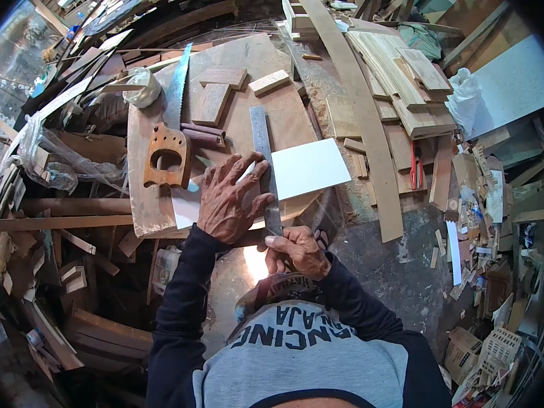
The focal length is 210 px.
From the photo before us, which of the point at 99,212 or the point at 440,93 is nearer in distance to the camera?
the point at 440,93

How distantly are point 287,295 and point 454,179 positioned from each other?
1.875 ft

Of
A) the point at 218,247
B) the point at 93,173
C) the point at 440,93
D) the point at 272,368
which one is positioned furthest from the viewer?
the point at 93,173

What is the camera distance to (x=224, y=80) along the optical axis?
370 mm

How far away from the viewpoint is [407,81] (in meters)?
0.337

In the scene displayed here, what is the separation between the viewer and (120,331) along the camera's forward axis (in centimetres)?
87.4

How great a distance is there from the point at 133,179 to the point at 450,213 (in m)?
1.852

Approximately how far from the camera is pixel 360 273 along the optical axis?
123.9cm

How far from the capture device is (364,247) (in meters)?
1.254

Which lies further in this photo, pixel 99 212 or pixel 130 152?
pixel 99 212

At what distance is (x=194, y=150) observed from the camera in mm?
373

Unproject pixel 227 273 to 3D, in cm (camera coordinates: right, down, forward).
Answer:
(-29.1, 46.1, 130.7)

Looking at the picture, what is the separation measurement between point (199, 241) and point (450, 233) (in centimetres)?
173.1

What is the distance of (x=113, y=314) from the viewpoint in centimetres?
115.4

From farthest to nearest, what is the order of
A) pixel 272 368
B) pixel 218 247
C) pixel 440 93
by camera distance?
pixel 440 93
pixel 218 247
pixel 272 368

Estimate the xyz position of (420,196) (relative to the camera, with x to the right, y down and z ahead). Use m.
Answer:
(0.373, -0.023, 0.427)

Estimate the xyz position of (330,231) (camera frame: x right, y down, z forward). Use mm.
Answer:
(375, 173, 1287)

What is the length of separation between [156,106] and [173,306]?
1.412 ft

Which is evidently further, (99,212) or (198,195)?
(99,212)

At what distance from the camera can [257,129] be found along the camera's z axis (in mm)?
357

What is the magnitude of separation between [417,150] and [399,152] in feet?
0.169

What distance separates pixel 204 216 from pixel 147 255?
1504 millimetres

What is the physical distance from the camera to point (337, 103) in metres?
0.436
